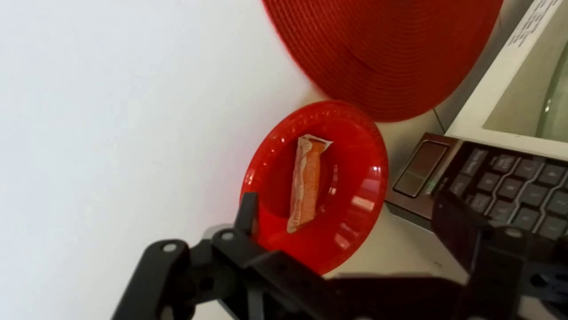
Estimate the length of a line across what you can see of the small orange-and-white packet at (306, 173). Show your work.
True size: about 8.8 cm
Opposite edges: (294, 232), (315, 137)
Size in the image = sqrt((315 - 294)^2 + (232 - 137)^2) = 97 px
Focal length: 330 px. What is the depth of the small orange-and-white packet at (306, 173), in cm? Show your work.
Distance from the camera = focal length * true size / size in the image = 330 * 8.8 / 97 = 29.9 cm
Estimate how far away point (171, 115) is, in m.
0.222
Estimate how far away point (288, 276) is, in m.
0.087
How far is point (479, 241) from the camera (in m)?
0.120
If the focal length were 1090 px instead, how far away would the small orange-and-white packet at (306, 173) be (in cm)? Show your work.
Distance from the camera = focal length * true size / size in the image = 1090 * 8.8 / 97 = 98.9 cm
